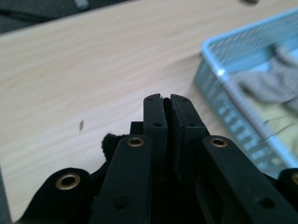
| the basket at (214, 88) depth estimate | 0.285 metres |
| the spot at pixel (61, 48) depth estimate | 0.352 metres |
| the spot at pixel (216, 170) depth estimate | 0.064 metres |
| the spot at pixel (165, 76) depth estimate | 0.343 metres |
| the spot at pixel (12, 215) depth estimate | 0.238 metres |
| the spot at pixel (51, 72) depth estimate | 0.329 metres |
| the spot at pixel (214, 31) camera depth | 0.402 metres |
